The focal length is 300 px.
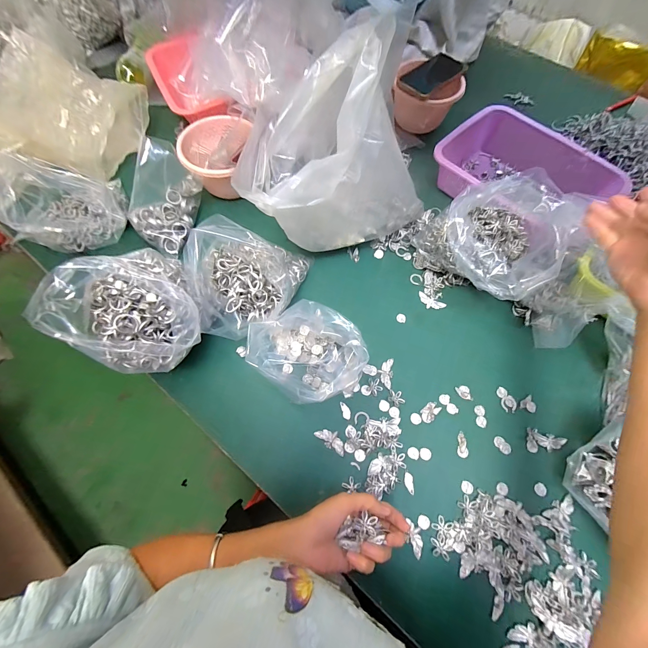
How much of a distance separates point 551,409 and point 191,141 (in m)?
0.751

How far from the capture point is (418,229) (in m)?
0.543

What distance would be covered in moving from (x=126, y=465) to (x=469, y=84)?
1590 millimetres

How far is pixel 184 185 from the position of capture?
0.520 metres

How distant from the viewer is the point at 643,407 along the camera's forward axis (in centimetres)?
22.5

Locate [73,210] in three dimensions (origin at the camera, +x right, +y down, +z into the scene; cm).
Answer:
(-43.0, -19.4, 50.6)

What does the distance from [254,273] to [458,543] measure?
17.49 inches

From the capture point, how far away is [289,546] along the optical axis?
304mm

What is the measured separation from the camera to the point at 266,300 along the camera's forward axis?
1.462 ft

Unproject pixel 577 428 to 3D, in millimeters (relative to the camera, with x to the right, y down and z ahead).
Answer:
(368, 153, 429)

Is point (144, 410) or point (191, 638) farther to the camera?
point (144, 410)

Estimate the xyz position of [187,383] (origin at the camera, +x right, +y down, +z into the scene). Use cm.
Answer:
(-20.7, 9.1, 44.7)

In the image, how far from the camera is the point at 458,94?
0.602 m

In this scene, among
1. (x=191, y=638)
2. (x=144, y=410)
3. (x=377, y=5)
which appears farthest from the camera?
(x=144, y=410)

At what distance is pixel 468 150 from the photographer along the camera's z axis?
2.029 feet

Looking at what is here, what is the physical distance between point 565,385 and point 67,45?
3.891 feet

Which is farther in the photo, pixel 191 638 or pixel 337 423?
pixel 337 423

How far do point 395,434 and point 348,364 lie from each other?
11.9 centimetres

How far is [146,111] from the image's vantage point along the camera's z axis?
61.0 centimetres

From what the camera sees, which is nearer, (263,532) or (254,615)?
(254,615)

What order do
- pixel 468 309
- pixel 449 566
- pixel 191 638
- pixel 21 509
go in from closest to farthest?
pixel 191 638 < pixel 449 566 < pixel 468 309 < pixel 21 509

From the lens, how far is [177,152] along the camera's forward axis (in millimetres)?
506

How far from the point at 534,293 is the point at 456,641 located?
1.551 ft
